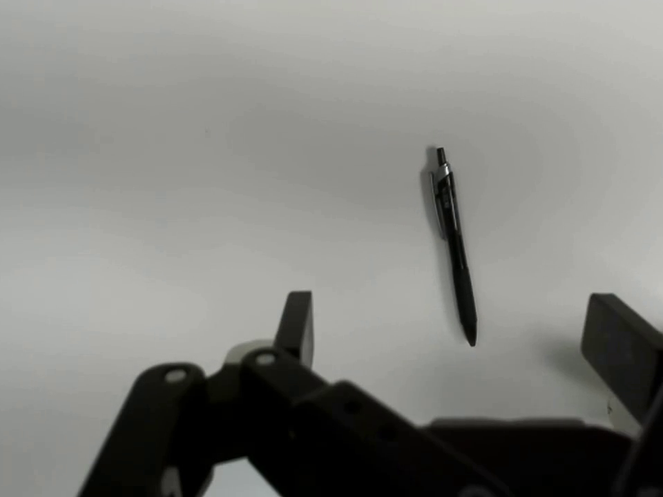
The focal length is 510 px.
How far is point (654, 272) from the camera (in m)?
0.33
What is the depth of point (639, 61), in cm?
29.5
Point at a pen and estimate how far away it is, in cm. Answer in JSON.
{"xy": [453, 235], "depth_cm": 33.7}
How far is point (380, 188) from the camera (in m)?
0.34
